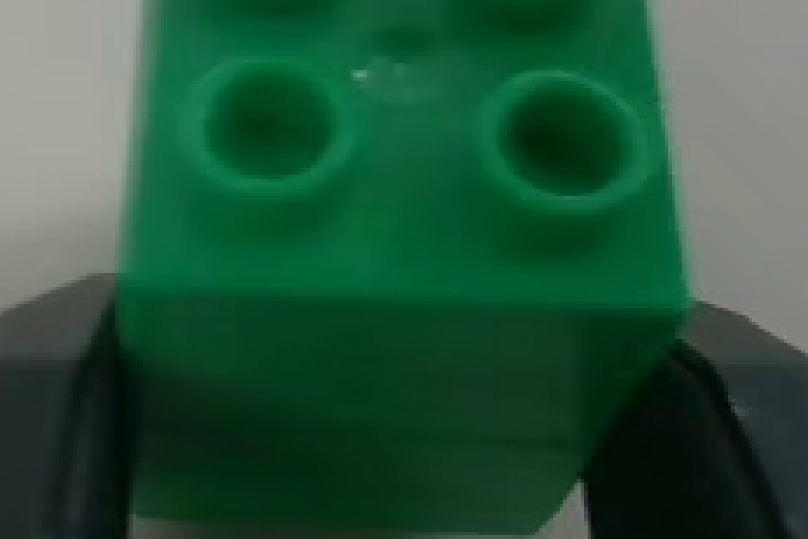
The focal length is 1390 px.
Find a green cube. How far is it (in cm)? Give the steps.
Location: (407, 281)
Endpoints: (131, 181), (673, 208)
Size in the image = √((673 - 131)² + (208 - 181)²) = 543 px
Real size ≈ 3.1 cm
Depth = focal length × real size / size in the image = 1390 × 3.1 / 543 = 7.9 cm
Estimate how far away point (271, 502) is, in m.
0.095
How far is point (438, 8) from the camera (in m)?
0.084
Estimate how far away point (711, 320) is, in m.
0.087
